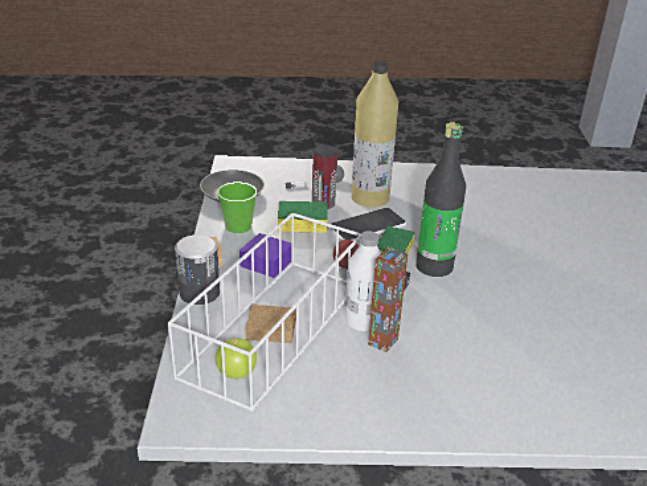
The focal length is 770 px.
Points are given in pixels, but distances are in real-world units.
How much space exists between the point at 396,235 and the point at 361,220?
11.3 cm

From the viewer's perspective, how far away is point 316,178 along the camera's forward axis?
1.68 m

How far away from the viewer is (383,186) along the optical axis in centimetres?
170.9

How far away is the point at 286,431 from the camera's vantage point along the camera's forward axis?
1157 millimetres

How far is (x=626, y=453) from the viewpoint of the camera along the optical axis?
1136mm

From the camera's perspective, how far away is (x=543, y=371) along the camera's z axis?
1.29 meters

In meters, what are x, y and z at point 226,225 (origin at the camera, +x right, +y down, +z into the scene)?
(-0.201, -0.035, 1.621)

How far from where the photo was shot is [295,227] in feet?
5.33

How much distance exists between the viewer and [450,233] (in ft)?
4.79

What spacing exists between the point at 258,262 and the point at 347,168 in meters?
0.48

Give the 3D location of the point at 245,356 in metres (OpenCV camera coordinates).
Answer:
(-0.124, 0.180, 1.218)

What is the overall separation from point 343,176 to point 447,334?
1.873 feet

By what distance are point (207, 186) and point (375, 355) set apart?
2.121 feet

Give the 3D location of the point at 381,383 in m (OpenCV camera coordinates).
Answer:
(0.095, 0.229, 1.251)

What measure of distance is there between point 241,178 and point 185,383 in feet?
2.20

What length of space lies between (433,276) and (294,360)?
0.37 metres

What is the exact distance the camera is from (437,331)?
136.8cm

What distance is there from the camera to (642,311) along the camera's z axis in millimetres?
1437
